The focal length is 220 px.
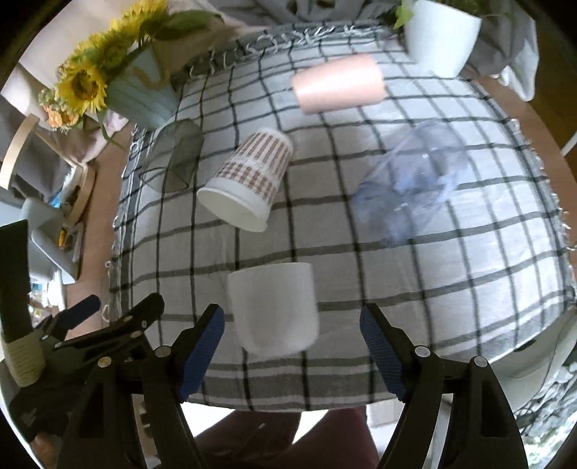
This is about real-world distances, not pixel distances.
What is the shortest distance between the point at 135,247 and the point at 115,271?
6.2 centimetres

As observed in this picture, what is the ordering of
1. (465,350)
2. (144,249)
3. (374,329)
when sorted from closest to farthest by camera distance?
(374,329)
(465,350)
(144,249)

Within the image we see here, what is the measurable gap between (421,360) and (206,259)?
8.95 inches

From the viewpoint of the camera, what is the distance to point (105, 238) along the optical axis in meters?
0.308

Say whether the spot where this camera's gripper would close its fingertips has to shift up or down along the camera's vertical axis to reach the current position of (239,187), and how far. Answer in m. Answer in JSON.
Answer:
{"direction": "up", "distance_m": 0.086}

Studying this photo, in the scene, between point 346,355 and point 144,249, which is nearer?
point 346,355

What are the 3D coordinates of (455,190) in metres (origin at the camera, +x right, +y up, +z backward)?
(0.183, 0.064, -0.193)

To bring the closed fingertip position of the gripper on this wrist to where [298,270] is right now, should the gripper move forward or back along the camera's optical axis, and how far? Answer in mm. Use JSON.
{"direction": "forward", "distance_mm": 27}

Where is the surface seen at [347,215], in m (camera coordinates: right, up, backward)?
(0.055, 0.032, -0.215)

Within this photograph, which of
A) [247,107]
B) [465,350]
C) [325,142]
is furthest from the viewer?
[247,107]

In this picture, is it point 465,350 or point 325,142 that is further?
point 325,142

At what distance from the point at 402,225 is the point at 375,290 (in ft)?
0.224

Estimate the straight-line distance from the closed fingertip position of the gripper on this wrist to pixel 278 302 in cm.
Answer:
2.1

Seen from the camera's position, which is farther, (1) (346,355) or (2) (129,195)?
(2) (129,195)

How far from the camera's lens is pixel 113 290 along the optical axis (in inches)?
10.50

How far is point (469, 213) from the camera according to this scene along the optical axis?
0.184 meters

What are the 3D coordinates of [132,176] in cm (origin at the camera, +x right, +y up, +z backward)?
(-29.0, 13.0, -31.5)

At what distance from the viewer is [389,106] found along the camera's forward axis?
9.41 inches

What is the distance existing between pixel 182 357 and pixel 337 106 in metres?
0.294

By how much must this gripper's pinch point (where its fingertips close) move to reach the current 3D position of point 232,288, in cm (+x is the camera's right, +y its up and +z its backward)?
(-4.6, 0.6, -3.3)

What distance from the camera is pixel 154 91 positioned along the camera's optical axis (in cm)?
27.0

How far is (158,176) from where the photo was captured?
0.293m

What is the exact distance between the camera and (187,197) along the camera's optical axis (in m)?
0.268

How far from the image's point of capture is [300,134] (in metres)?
0.253

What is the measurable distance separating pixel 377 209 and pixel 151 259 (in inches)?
10.91

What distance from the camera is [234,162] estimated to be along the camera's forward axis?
0.185 m

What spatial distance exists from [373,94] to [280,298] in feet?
0.828
